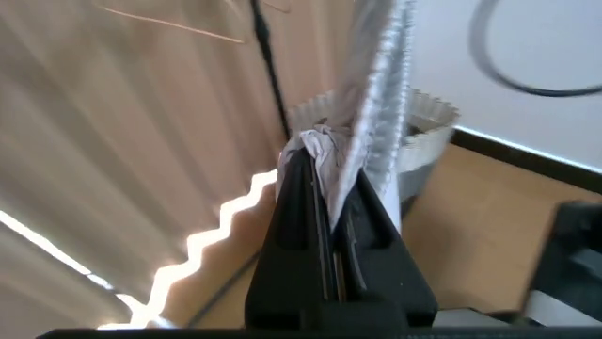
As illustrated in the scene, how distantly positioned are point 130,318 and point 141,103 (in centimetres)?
73.9

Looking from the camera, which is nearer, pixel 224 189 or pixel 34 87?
pixel 34 87

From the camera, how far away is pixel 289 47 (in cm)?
117.6

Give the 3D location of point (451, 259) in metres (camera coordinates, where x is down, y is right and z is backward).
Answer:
(0.302, 0.513, -1.019)

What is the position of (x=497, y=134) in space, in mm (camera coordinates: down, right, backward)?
(-140, 807, -1232)

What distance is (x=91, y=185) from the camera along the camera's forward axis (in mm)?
841

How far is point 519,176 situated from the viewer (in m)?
1.17

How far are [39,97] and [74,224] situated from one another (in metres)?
0.37

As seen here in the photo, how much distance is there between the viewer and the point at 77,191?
0.83 m

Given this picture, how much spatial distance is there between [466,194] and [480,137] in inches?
11.38

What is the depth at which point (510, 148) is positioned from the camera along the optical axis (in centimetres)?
120.6

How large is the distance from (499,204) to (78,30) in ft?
4.51

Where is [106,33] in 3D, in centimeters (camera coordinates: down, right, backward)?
(-32.2, -45.3, -72.5)

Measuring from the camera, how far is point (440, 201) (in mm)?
1160

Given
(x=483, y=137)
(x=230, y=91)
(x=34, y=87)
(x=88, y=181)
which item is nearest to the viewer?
(x=34, y=87)

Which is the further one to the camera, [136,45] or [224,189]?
[224,189]

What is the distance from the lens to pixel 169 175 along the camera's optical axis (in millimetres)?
1012

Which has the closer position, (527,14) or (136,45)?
(136,45)

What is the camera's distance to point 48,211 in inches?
31.25

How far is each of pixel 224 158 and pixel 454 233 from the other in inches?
34.22

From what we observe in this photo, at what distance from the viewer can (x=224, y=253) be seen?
1168mm

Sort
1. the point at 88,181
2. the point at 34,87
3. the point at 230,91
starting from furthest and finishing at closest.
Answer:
the point at 230,91, the point at 88,181, the point at 34,87

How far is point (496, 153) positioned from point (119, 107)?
1364 millimetres
